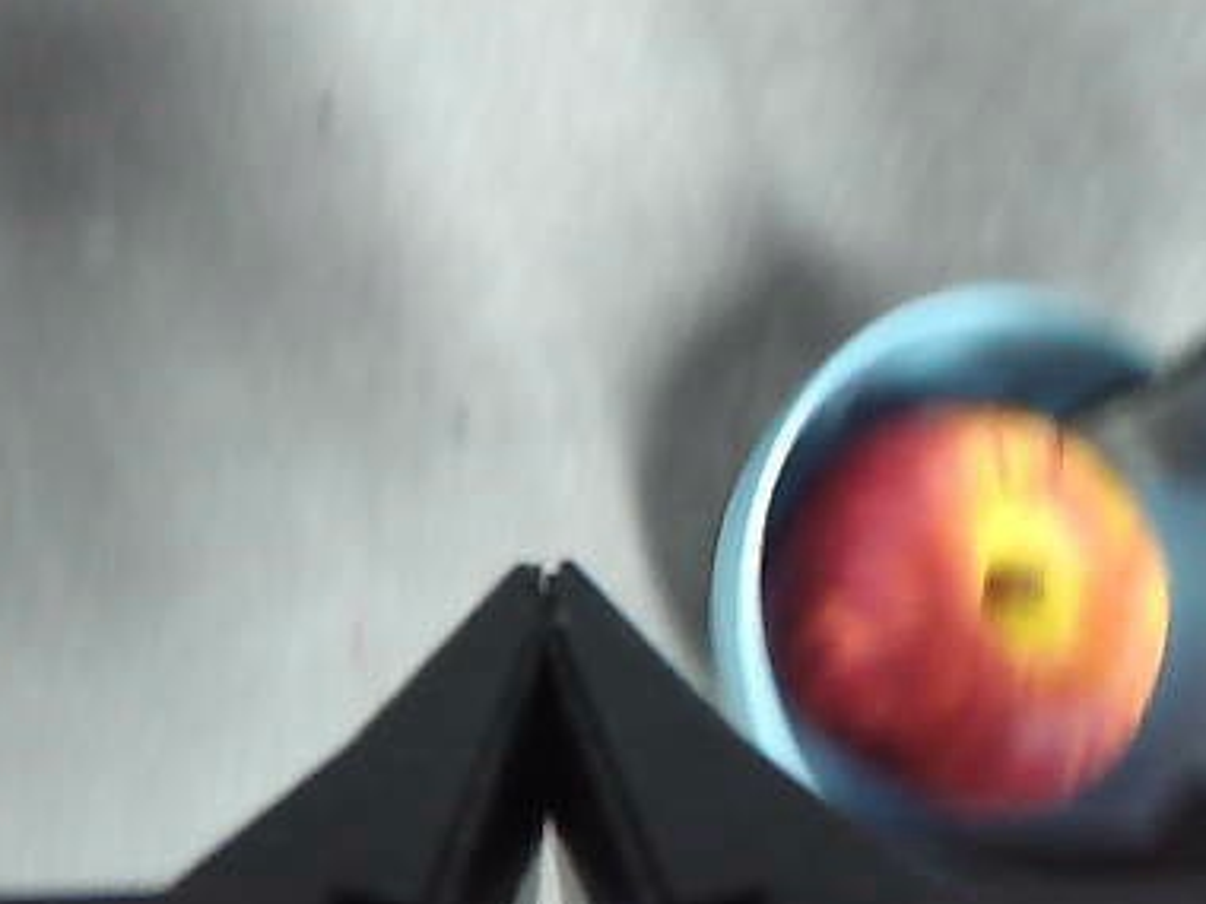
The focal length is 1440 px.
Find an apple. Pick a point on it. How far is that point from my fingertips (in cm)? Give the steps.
Where the fingertips would meet: at (543, 610), depth ≈ 13.3 cm
Apple: at (969, 578), depth ≈ 26.4 cm
Forward = object depth - fingertip depth = 26.4 - 13.3 = 13.1 cm
Right of the fingertips ≈ 7.8 cm
Down from the fingertips ≈ 2.1 cm
Total distance = √(forward² + right² + down²) = √(13.1² + 7.8² + 2.1²) = 15.4 cm
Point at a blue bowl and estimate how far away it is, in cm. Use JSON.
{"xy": [1023, 347], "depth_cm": 29.3}
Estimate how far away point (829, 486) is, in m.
0.28
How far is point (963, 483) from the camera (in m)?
0.27
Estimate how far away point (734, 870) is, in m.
0.08
